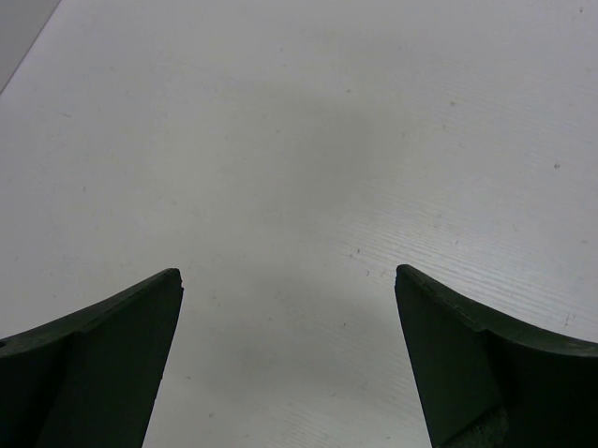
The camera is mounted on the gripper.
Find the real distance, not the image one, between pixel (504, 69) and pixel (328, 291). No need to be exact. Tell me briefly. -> About 23 cm, straight-line.
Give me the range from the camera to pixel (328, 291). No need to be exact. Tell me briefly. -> Estimated at 30 cm.
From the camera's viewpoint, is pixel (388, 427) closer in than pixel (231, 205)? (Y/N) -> Y
